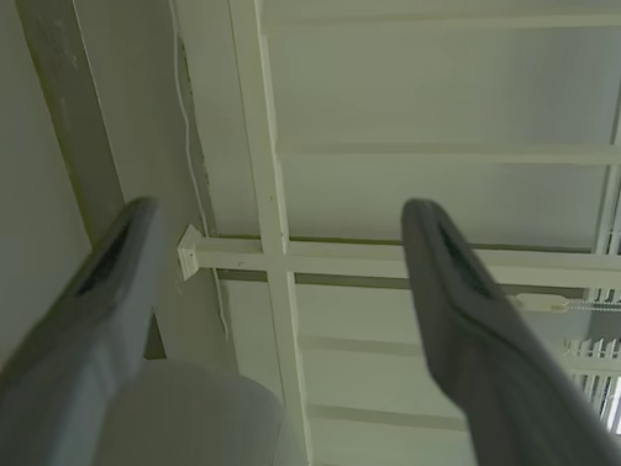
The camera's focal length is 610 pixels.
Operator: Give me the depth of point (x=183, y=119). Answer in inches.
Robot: Roughly 38.9in.
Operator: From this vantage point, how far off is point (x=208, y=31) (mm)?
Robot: Roughly 984mm.
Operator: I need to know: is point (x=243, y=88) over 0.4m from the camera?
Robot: Yes.
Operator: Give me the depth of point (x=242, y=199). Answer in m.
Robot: Roughly 1.157m.
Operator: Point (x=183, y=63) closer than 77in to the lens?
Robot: Yes.
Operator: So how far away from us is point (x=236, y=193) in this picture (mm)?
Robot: Roughly 1152mm.
